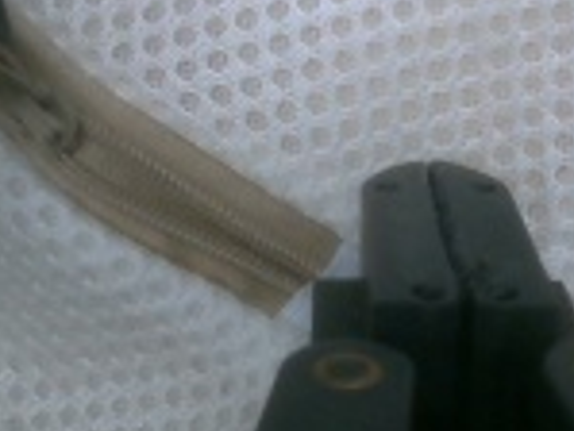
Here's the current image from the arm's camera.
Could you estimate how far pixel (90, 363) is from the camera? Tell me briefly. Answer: The camera is 12.0 cm from pixel (90, 363).
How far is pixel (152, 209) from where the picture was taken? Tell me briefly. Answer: The depth is 11.8 cm.
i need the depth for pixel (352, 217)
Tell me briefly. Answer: Close to 10.6 cm.
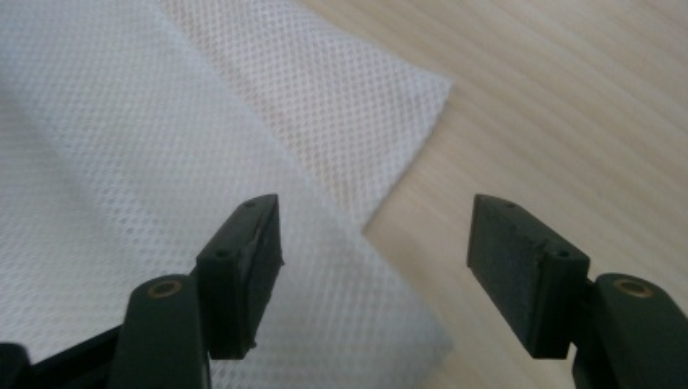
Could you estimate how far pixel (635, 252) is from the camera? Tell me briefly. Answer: The camera is 14.9 cm from pixel (635, 252).
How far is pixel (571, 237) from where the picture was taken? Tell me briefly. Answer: The depth is 15.1 cm.
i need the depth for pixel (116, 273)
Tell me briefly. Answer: Close to 15.2 cm.
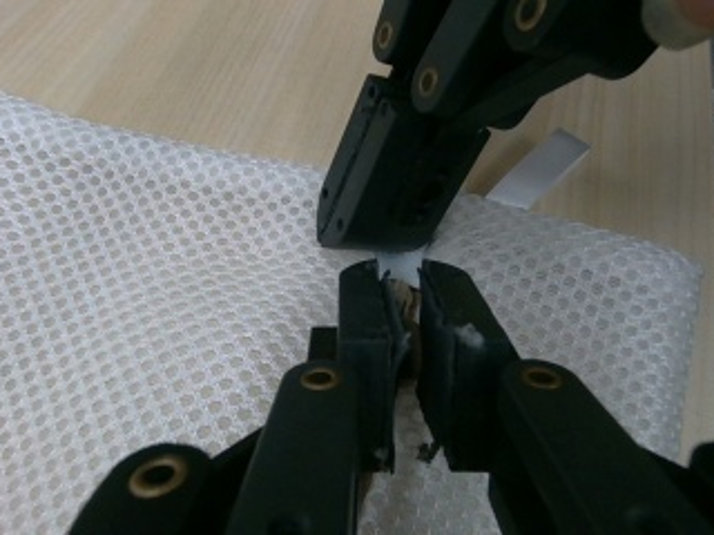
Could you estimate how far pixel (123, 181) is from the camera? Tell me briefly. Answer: The camera is 13.4 cm from pixel (123, 181).
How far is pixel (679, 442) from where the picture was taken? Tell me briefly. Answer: The depth is 10.4 cm.
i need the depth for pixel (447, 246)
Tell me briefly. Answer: Close to 11.6 cm.
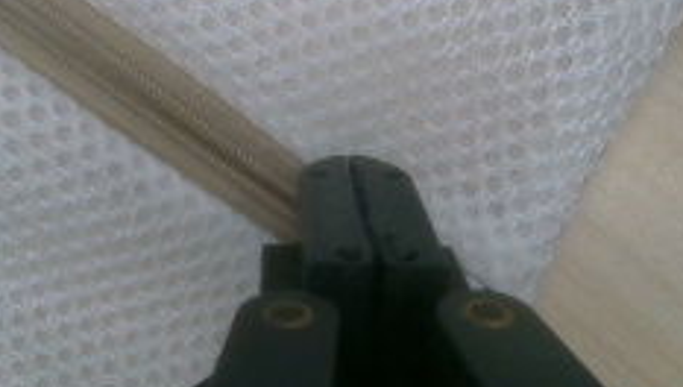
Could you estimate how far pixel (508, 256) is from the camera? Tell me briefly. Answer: The camera is 10.7 cm from pixel (508, 256).
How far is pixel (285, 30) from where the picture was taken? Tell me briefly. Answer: The depth is 11.0 cm.
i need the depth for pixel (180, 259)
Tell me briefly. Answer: Close to 9.2 cm.
